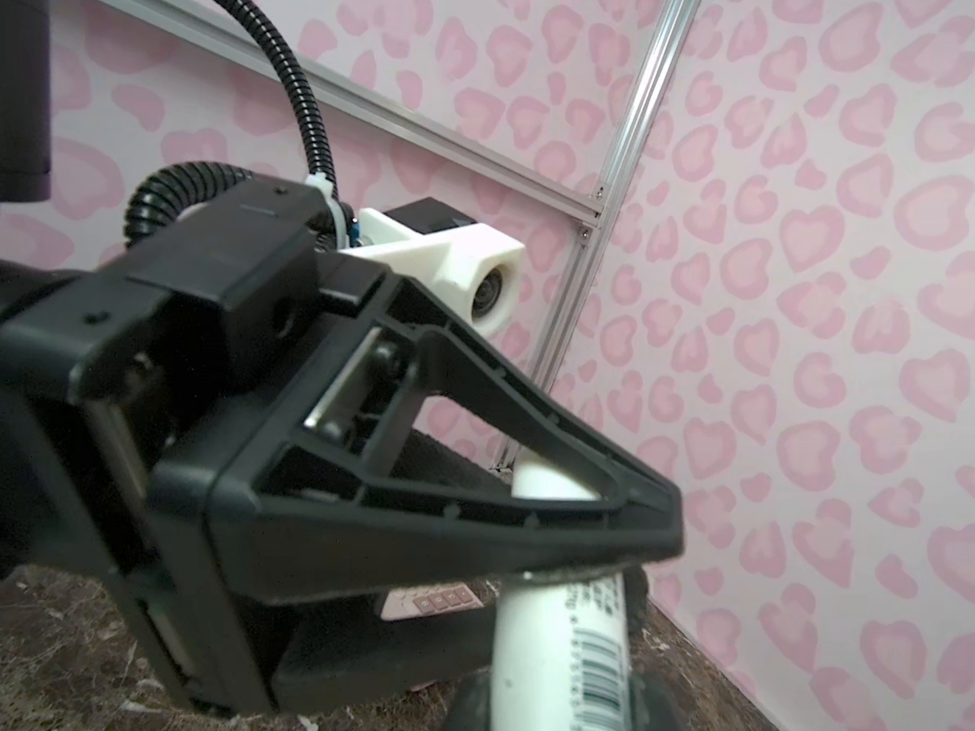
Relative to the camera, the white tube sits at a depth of 8 centimetres.
